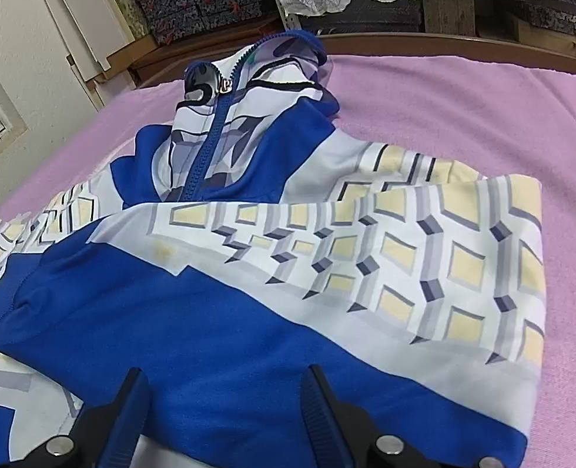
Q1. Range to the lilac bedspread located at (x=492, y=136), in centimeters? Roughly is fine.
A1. 22 cm

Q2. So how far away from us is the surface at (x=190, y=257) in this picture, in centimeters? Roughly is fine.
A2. 17 cm

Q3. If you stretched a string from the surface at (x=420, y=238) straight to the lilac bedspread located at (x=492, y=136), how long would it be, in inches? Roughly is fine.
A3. 5 in

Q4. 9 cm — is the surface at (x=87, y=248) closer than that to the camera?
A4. no

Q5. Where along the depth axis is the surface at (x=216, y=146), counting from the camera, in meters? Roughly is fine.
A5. 0.23 m

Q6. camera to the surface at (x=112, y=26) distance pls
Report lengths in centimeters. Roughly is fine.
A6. 112 cm

